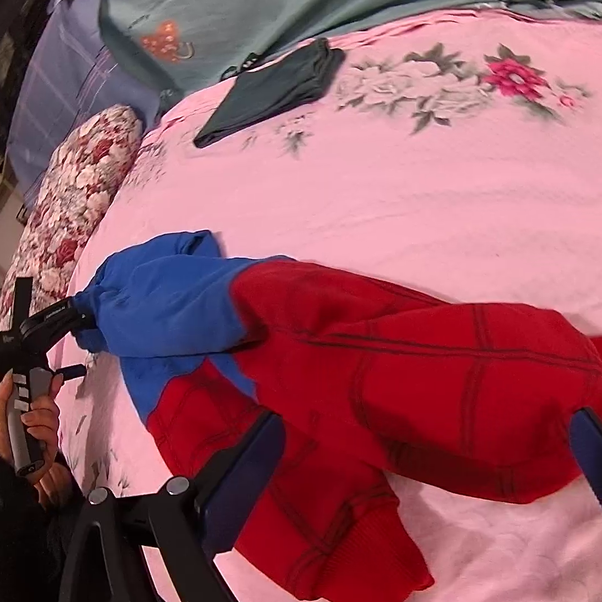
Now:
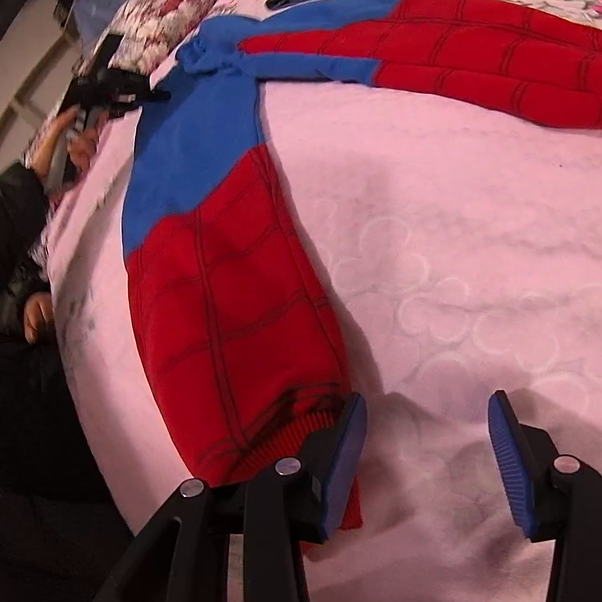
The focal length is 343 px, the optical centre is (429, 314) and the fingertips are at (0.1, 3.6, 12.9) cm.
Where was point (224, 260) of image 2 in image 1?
[249, 412]
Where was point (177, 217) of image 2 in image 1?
[184, 377]
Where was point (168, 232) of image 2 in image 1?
[182, 393]
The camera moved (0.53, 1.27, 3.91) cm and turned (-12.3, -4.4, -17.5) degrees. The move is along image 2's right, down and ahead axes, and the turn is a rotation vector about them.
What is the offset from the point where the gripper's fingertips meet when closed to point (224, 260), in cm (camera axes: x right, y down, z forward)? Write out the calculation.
Match in image 1: (249, 412)
Lens distortion: large, but it mostly cancels out here
With the camera's turn undone = (249, 412) rotated by (12.3, 4.4, 17.5) degrees = (275, 284)
Parallax in x = 275 − 224 = 51 px
Pixels from centre = 275 − 429 = -154 px
Depth = (focal length × move right − pixels from centre × move ahead) ÷ parallax = (343 × 0.53 − (-154) × 3.91) ÷ 51 = (181.79 − (-602.14)) ÷ 51 = 783.93 ÷ 51 = 15.4 cm
Right of the camera ≈ -10.7 cm
Down from the camera ≈ -2.8 cm
Offset = (right, down, depth) − fingertips = (-10.7, -2.8, 15.4) − (0.1, 3.6, 12.9) = (-10.8, -6.4, 2.5) cm
Is that point where the fingertips would close? no
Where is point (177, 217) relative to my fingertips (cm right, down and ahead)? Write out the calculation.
Match in image 1: (184, 377)
Lens distortion: too large to triangulate
Depth by eye ≈ 17.8 cm
Right of the camera ≈ -17.1 cm
Down from the camera ≈ -6.5 cm
Offset = (right, down, depth) − fingertips = (-17.1, -6.5, 17.8) − (0.1, 3.6, 12.9) = (-17.2, -10.1, 4.9) cm
Is that point where the fingertips would close? no
